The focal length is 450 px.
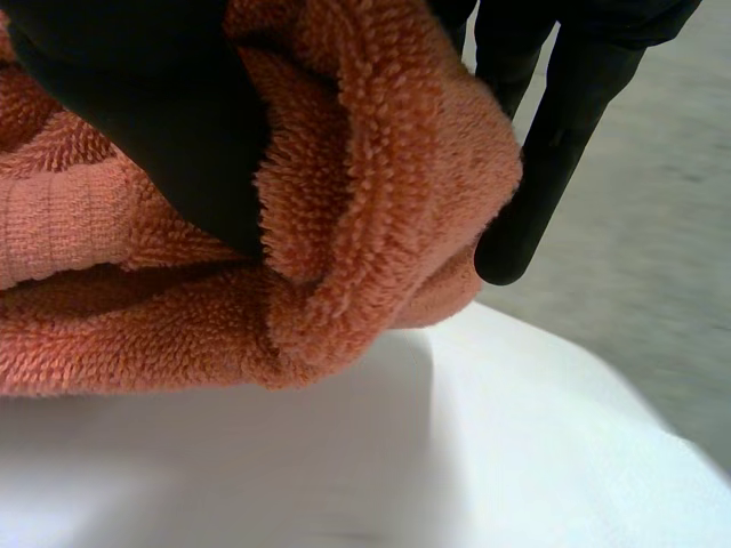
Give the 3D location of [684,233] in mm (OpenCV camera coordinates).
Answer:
(342, -39, 472)

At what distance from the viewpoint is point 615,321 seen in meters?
0.504

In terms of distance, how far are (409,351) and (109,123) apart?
0.821 feet

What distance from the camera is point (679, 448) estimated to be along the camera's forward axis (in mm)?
319

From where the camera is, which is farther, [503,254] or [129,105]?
[503,254]

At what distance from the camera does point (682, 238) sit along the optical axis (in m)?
0.473

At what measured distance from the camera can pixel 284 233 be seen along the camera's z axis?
8.2 cm

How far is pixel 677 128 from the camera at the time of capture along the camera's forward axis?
0.450m

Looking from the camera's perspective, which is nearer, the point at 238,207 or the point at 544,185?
the point at 238,207

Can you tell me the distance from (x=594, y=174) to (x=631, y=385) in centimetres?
25.0

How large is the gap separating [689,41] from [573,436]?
16.01 inches

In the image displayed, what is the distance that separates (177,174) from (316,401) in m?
0.148

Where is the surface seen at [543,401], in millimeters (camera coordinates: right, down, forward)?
(123, 89, 304)

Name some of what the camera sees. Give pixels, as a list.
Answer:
- orange towel [377, 171]

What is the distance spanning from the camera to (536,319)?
51.5cm

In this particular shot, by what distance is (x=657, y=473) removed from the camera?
26.6 centimetres

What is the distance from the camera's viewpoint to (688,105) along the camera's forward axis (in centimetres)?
44.4

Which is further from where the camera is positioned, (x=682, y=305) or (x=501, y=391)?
(x=682, y=305)
